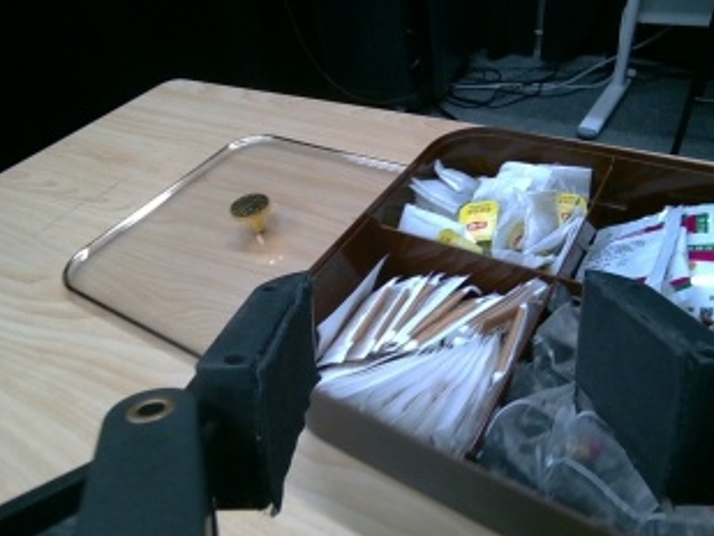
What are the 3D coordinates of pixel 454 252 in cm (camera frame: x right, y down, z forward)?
(6.0, -0.9, 30.6)

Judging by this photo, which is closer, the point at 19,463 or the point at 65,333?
the point at 19,463

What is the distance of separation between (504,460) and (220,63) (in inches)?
62.10

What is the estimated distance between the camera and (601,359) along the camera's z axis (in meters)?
0.087

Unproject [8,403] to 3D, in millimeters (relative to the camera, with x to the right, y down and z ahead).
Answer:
(-225, 88, 347)

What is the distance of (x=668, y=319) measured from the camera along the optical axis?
0.075 m

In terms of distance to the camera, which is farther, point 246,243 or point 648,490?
point 246,243

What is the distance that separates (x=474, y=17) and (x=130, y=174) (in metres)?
1.942

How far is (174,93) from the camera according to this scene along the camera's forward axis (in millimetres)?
690

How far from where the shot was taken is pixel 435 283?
0.309m

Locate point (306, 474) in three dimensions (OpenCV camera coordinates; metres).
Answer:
(-0.027, 0.111, 0.273)

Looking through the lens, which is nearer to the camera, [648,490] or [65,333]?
[648,490]

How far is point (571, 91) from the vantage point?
1.841 metres

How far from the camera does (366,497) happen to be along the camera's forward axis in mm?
257

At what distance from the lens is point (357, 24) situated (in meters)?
1.623

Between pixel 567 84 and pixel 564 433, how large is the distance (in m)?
1.994

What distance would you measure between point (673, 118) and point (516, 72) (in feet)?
2.177

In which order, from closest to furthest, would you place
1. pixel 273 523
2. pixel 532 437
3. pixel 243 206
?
1. pixel 532 437
2. pixel 273 523
3. pixel 243 206

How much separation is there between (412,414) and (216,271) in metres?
0.231

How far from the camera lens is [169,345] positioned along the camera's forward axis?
0.359m

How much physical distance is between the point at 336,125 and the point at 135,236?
0.236 metres

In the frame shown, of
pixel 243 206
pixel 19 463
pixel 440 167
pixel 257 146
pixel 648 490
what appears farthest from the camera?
pixel 257 146

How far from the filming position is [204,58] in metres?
1.501
